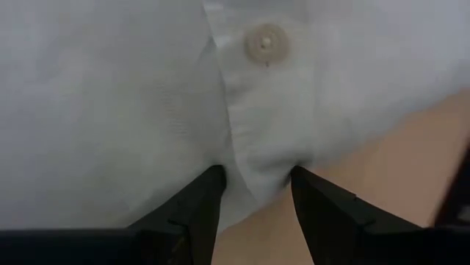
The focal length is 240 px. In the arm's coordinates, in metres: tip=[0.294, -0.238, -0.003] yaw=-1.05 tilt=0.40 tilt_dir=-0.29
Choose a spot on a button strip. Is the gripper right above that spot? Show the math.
Button strip: at (256, 110)
Where the gripper would land: (258, 176)
Error right in the image ≈ -0.001 m
Error up in the image ≈ 0.029 m
Image right, in the arm's axes = (cos(yaw), sin(yaw)) = (cos(-1.05), sin(-1.05)) = (0.498, -0.867)
Image up, in the arm's axes = (-sin(yaw), cos(yaw)) = (0.867, 0.498)
Move = error right · image right + error up · image up = -0.001 · (0.498, -0.867) + 0.029 · (0.867, 0.498) = (0.025, 0.015) m
Target = tip + move = (0.294, -0.238) + (0.025, 0.015) = (0.319, -0.223) m
Distance to move = √(0.025² + 0.015²) = 0.029 m
Lined up (within 0.02 m)? 0.029 ≥ 0.02, so no
